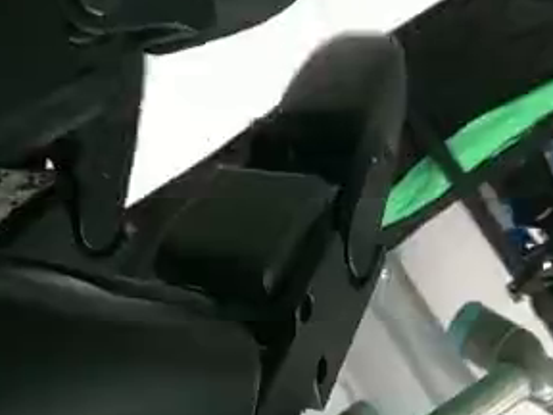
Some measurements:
Question: how far away is pixel x=427, y=135 from the camera in this shot
[centimeters] Number only.
Answer: 88.4

Question: Please determine whether pixel x=463, y=118 is closer to the camera than pixel x=517, y=385. Write 1 for yes and 0 for no.
Answer: 1

Question: What distance separates pixel x=513, y=52 from the camera in centimeters? Number only.
Answer: 91.1

Question: need distance pixel x=427, y=135 to pixel x=517, y=385
[centimeters] Number only.
Answer: 78.1

Question: Camera-to-pixel x=454, y=323 range in centimeters? Number only.
Answer: 164.5

Question: How far are pixel x=463, y=118 and pixel x=513, y=52 from each other in centimeters? Number only.
Answer: 10.2

